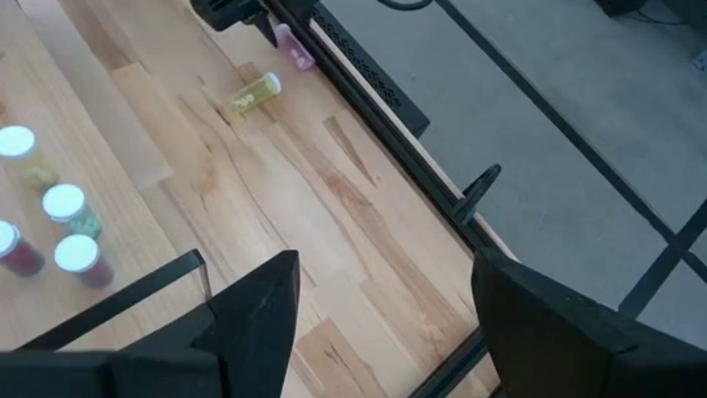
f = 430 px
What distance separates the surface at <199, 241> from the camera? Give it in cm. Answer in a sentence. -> I'd say 43 cm.
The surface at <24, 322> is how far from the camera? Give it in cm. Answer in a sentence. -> Its depth is about 32 cm.
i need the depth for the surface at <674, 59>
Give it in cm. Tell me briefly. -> About 244 cm from the camera.
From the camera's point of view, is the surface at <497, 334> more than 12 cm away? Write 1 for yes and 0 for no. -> 0
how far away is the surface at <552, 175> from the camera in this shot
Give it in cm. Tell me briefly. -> 180 cm.
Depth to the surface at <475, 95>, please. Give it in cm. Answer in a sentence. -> The depth is 191 cm.
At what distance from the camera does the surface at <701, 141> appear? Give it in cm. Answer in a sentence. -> The surface at <701, 141> sits about 218 cm away.
